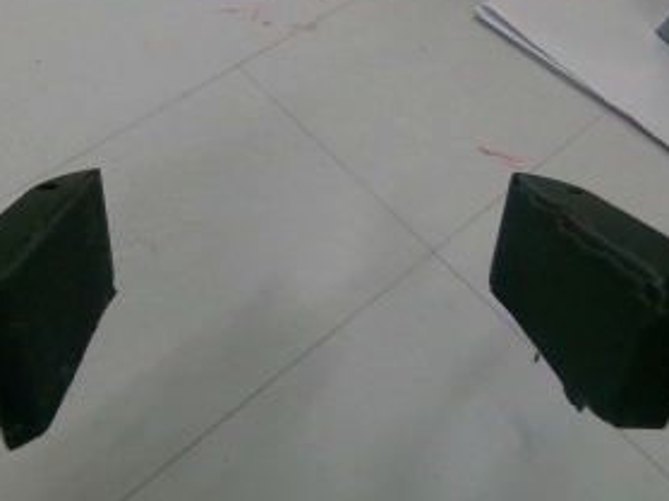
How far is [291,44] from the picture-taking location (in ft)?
0.60

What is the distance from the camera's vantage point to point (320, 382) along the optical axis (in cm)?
13.1

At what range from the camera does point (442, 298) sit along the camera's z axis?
0.14m

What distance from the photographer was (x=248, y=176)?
0.16 meters

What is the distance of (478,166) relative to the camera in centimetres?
16.7

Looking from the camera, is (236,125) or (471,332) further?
(236,125)

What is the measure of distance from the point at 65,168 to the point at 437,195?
0.11 meters

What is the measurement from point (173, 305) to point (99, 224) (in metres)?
0.05

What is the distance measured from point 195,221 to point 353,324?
0.05m

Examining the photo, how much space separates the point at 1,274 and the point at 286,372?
79mm

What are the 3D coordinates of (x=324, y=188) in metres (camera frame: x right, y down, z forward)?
(-0.003, -0.019, 0.158)

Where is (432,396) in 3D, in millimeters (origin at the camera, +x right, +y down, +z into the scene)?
(24, 36, 133)

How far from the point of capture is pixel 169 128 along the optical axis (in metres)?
0.16

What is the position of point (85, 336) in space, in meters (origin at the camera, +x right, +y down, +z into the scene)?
(-0.045, 0.016, 0.089)

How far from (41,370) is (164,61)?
13.3 centimetres

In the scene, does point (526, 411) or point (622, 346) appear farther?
point (526, 411)

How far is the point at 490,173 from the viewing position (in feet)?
0.55

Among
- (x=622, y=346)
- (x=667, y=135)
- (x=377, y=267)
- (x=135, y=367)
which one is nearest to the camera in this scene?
(x=622, y=346)

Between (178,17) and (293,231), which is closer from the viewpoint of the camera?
(293,231)

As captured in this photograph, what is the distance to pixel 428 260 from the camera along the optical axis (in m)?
0.15

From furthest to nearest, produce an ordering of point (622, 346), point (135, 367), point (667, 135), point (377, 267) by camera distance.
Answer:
point (667, 135)
point (377, 267)
point (135, 367)
point (622, 346)

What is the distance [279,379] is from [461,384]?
0.05m

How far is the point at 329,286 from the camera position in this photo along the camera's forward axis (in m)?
0.14
